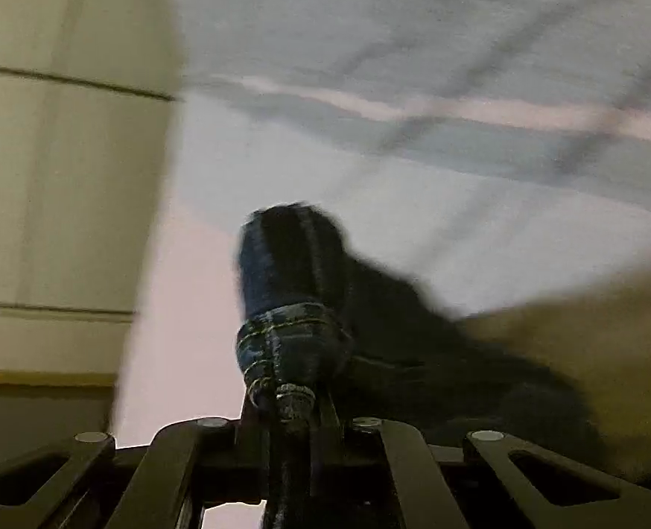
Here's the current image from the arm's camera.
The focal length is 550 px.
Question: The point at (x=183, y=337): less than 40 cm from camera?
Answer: No

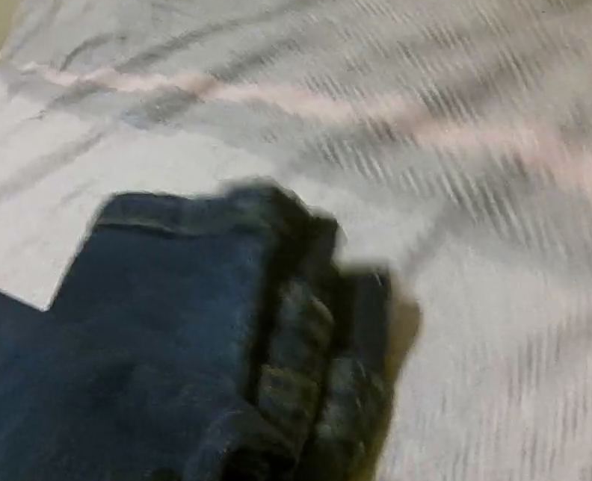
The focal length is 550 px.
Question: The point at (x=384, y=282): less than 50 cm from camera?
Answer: Yes

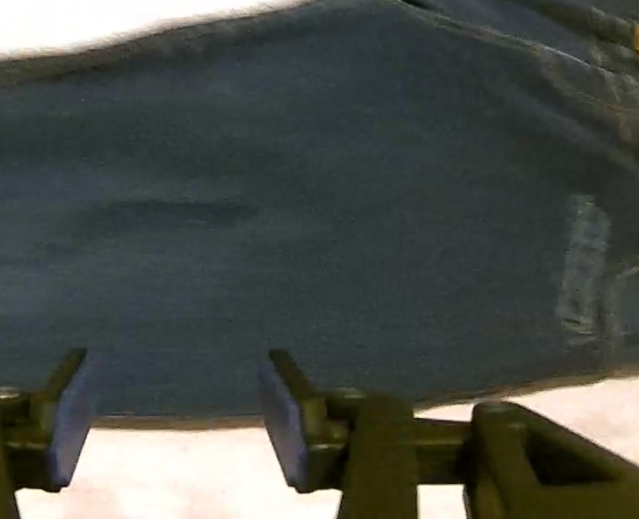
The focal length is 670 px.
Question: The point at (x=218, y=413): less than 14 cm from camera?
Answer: No

